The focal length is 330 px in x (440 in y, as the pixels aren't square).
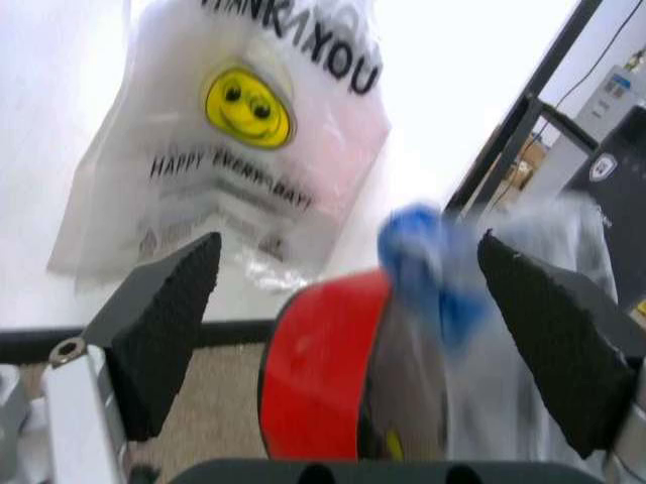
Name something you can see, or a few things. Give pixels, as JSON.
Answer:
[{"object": "blue handle", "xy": [424, 260]}]

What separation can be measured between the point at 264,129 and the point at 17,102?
0.23 meters

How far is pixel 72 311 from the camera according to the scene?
433 mm

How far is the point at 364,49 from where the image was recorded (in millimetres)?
361

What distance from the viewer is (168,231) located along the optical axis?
0.36m

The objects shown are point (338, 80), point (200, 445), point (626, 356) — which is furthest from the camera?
point (200, 445)

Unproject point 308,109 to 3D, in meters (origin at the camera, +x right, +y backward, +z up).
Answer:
(-0.014, -0.382, 0.117)

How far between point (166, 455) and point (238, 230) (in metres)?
0.27

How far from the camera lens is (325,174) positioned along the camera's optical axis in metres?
0.42

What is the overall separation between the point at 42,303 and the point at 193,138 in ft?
0.87

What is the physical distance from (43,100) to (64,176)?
0.210 ft

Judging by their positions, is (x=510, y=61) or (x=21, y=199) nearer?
(x=21, y=199)

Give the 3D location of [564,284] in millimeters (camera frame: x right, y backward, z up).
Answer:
(66, -88, -9)

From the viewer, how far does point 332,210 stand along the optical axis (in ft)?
1.46

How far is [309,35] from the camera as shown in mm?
350

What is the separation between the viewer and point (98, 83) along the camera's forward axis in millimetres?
315

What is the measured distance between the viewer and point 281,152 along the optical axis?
1.315 ft

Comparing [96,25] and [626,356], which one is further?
[96,25]
